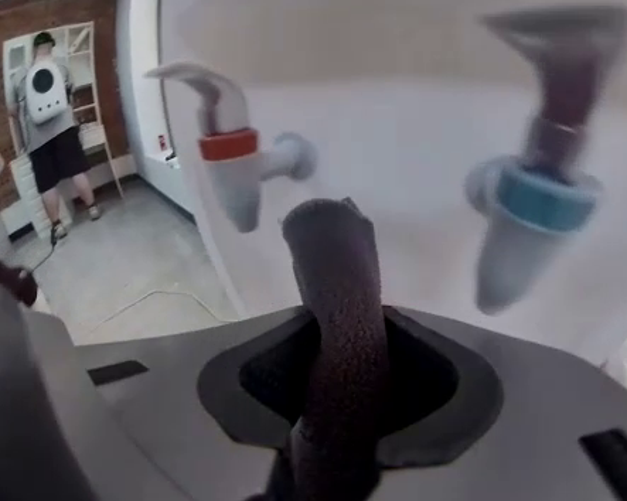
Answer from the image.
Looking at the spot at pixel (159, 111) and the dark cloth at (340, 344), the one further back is the spot at pixel (159, 111).
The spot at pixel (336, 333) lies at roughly 0.08 m from the camera.
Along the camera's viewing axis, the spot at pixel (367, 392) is 0.08 m out.
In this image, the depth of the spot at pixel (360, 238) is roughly 0.09 m.
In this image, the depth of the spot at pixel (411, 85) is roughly 0.06 m.
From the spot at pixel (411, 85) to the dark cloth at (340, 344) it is 0.10 m.
